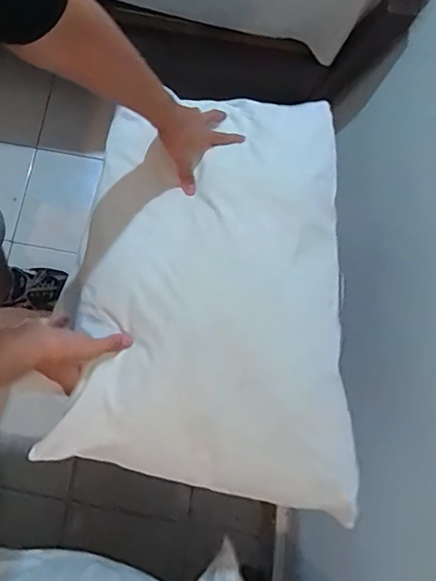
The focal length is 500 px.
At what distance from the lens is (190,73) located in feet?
4.097

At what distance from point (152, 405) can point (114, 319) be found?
4.74 inches

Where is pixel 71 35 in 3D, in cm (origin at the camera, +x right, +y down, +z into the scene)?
(-14.0, -24.7, 42.5)

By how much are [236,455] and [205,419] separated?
61 mm

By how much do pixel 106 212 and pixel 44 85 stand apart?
3.626 ft

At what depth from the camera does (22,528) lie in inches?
55.67

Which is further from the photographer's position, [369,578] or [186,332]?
[369,578]

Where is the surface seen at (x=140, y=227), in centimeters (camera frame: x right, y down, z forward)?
(-11.5, -9.9, 72.7)

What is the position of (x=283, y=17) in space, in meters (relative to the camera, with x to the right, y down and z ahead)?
(0.150, -0.601, 1.015)

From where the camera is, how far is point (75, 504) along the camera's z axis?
1451 millimetres

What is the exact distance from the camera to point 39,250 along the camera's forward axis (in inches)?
55.71

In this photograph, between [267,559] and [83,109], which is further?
[83,109]

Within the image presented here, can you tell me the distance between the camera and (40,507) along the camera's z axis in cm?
143.6

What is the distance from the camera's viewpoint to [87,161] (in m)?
1.449

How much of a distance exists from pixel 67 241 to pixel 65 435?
823mm

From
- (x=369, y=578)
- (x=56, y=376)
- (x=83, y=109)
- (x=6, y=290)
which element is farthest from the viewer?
(x=83, y=109)

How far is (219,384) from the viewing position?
699mm

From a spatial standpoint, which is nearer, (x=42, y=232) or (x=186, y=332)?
(x=186, y=332)

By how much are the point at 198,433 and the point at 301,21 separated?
84.7 cm

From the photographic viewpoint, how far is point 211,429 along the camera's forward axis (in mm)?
698

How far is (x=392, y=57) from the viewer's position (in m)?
1.083

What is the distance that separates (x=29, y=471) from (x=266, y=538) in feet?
2.014

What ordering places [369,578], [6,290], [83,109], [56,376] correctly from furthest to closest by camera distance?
[83,109]
[6,290]
[369,578]
[56,376]
